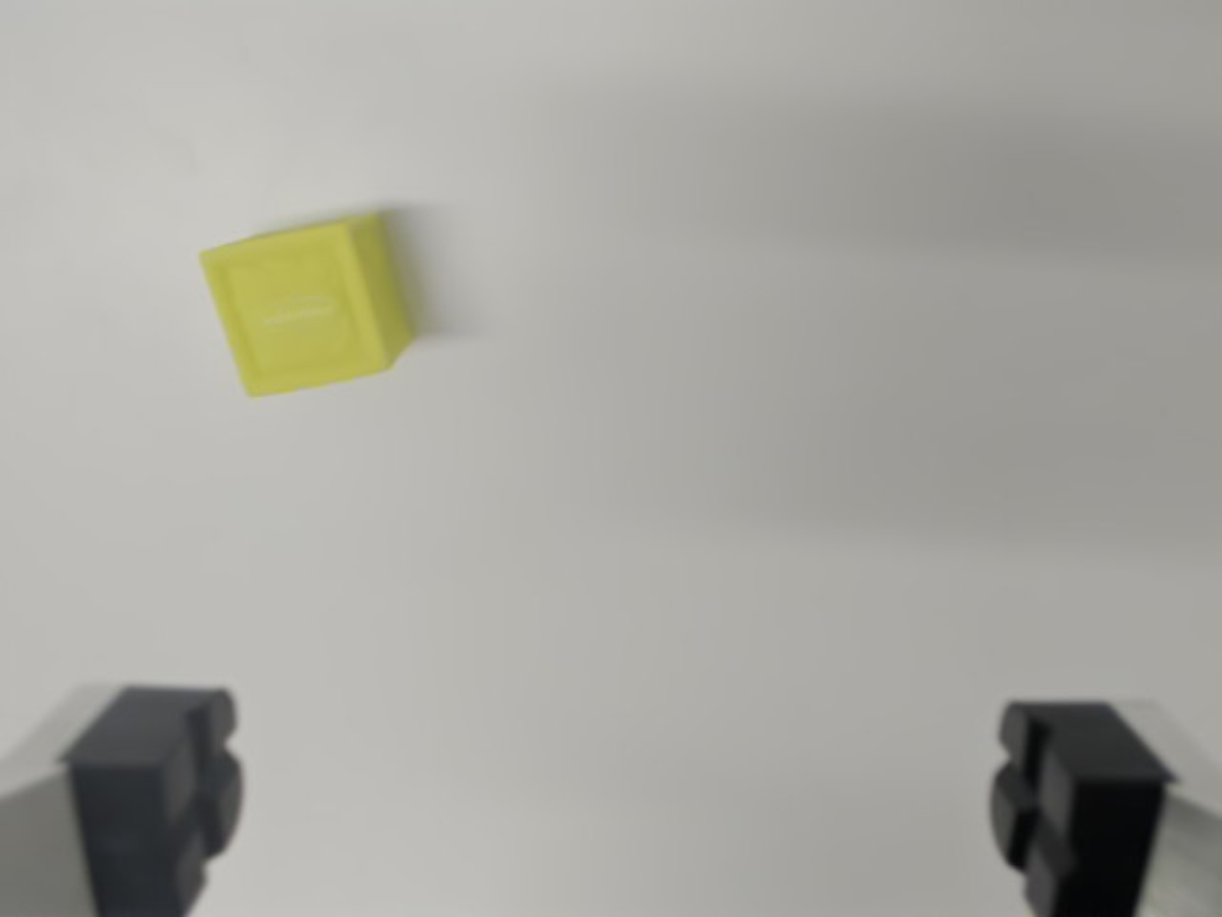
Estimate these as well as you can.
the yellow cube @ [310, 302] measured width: 8 cm
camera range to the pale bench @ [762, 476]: 43 cm
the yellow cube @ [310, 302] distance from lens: 35 cm
